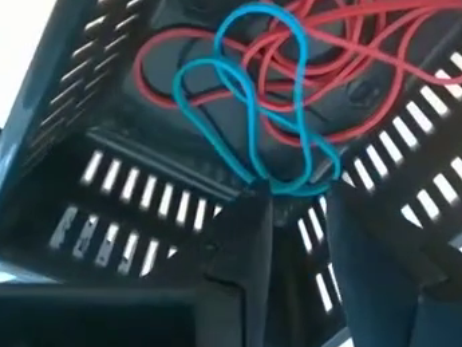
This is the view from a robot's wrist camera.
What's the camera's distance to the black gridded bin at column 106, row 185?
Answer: approx. 5.7 in
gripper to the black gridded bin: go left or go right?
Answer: left
